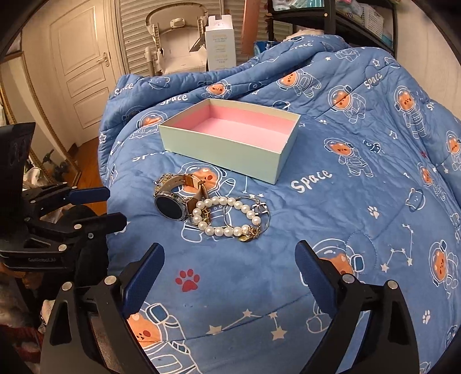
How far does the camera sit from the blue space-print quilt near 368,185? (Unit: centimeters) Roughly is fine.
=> 22 centimetres.
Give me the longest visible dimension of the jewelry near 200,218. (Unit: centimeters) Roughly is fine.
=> 8 centimetres.
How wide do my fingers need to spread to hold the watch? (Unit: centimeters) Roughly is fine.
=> 6 centimetres.
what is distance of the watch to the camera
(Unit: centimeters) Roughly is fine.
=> 19 centimetres.
